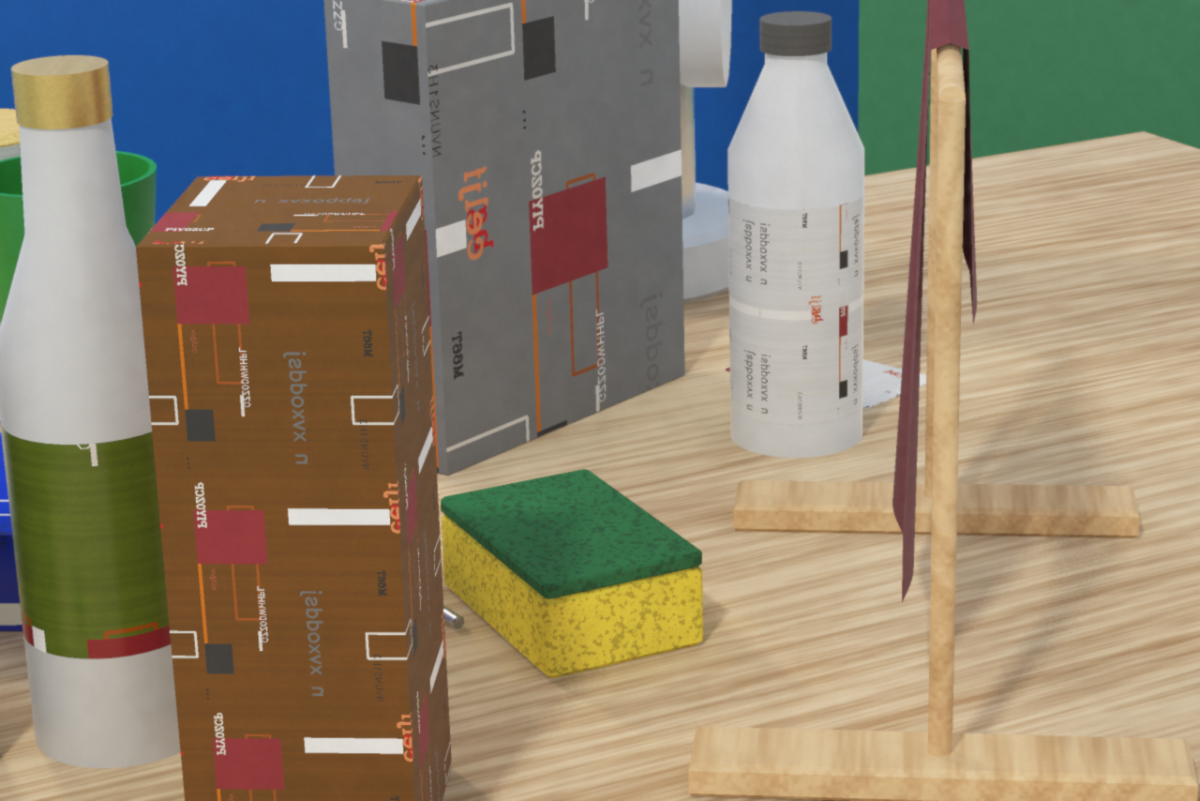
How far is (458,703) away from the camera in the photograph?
2.983 ft

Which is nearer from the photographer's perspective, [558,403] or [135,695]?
[135,695]

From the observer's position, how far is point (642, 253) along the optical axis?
46.89 inches

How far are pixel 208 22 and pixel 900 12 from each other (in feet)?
12.220

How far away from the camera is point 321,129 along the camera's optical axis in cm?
180.0

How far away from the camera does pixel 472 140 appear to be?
3.569ft

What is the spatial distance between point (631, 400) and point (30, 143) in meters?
0.439

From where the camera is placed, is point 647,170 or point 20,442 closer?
point 20,442

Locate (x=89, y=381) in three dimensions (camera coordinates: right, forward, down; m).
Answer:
(-0.161, 0.826, -0.006)

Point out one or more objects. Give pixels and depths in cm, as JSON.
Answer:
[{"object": "bottle", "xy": [796, 252], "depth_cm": 109.7}, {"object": "box", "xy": [298, 487], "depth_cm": 75.2}]

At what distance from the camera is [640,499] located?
1087 millimetres

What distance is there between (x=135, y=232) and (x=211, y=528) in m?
0.444

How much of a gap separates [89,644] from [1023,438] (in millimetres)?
459

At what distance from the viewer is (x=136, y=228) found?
117.7 cm

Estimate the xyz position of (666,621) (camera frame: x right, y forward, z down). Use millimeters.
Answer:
(24, 938, 79)

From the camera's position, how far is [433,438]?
0.821m

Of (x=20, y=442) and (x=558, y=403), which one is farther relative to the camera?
(x=558, y=403)

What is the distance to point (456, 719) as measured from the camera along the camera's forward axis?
89.8 centimetres
